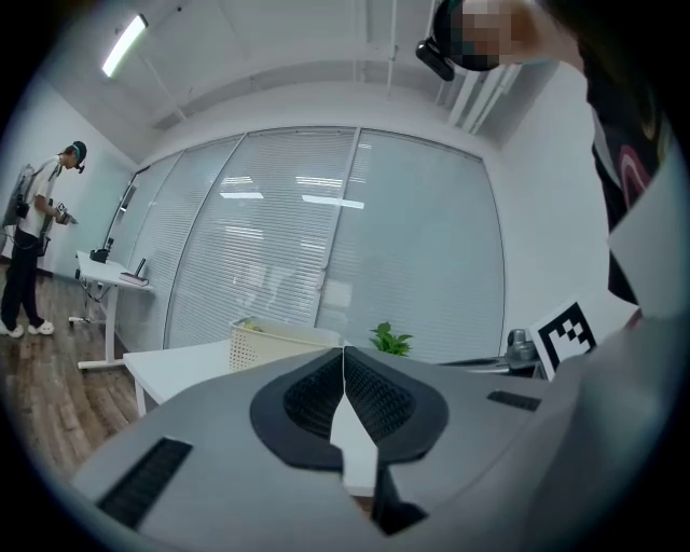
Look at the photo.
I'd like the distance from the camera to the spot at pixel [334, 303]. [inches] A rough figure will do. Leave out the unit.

31

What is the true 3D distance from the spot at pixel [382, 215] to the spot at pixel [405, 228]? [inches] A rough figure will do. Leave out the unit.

6

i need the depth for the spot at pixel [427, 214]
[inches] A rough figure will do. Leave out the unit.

34

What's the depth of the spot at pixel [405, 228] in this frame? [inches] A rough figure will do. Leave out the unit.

34

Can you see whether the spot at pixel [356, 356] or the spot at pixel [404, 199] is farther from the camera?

spot at pixel [404, 199]

